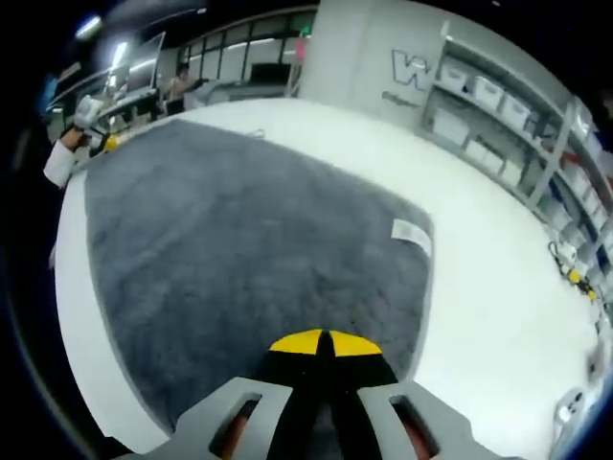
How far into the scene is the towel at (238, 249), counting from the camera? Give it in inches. About 5.8 in
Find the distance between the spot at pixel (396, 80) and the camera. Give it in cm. About 180.2 cm
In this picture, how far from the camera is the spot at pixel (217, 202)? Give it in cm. About 18.2 cm
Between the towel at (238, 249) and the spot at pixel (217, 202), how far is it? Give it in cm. About 6.9 cm
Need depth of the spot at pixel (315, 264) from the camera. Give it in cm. About 15.1 cm
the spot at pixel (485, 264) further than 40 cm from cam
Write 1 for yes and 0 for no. 0
